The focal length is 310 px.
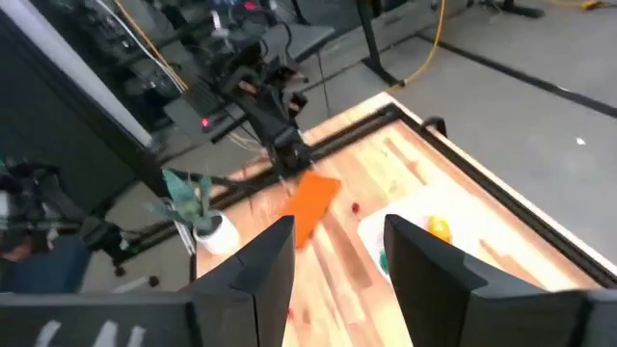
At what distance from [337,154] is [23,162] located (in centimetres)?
80.6

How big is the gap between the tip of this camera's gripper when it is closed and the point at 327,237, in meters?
0.664

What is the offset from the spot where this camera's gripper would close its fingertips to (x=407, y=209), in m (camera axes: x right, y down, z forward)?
(0.184, 0.055, 0.551)

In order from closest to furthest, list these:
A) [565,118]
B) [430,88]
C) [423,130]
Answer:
[423,130], [565,118], [430,88]

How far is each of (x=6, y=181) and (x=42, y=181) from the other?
0.083 metres

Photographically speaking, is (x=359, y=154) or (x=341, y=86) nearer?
(x=359, y=154)

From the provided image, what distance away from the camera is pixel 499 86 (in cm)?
227.1

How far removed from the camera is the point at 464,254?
0.243 ft

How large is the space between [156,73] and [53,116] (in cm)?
123.8

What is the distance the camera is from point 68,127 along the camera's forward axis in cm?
275.1

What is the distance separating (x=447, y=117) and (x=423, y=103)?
10.62 inches

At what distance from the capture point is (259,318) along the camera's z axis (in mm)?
62

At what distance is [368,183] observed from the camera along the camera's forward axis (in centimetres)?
83.8

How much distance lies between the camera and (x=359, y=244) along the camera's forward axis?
715 millimetres

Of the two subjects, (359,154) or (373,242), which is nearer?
(373,242)

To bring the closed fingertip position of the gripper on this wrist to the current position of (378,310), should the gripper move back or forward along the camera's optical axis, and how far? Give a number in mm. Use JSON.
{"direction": "forward", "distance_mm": 487}

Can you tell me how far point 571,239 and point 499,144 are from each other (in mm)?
1534

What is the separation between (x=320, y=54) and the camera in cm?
382.9

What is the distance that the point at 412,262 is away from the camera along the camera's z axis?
0.268 ft

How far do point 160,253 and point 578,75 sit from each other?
10.093 feet

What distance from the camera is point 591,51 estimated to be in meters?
2.183

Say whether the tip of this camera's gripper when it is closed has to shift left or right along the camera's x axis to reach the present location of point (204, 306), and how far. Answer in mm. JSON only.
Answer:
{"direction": "left", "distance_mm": 24}

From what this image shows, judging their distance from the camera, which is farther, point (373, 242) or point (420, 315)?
point (373, 242)

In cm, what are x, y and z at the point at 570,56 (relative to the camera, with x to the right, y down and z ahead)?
(183.3, -85.1, 222.8)

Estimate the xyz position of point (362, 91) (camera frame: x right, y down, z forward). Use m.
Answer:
(0.443, -0.771, 2.886)

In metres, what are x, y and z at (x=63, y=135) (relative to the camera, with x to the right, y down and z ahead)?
(-2.215, -0.345, 2.722)

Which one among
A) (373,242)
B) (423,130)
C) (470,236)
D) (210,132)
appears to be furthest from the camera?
(210,132)
